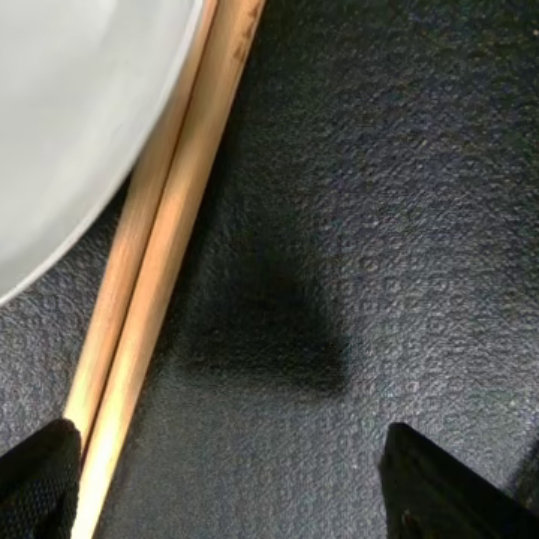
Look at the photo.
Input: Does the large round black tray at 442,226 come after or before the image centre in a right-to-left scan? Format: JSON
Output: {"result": "before"}
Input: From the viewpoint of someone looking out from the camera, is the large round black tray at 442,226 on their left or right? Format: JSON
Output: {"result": "right"}
